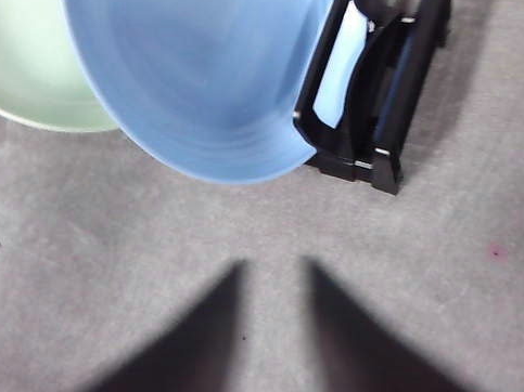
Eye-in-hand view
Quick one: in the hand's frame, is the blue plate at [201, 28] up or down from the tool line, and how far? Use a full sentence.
In the gripper frame, the vertical correction needed to align with the blue plate at [201, 28] is 3.9 cm up.
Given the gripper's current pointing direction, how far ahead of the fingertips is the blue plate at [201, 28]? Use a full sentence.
The forward distance from the fingertips along the gripper's pointing direction to the blue plate at [201, 28] is 18.3 cm.
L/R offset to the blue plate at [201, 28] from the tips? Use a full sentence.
Lining my fingers up with the blue plate at [201, 28] takes a sideways move of 4.2 cm left.
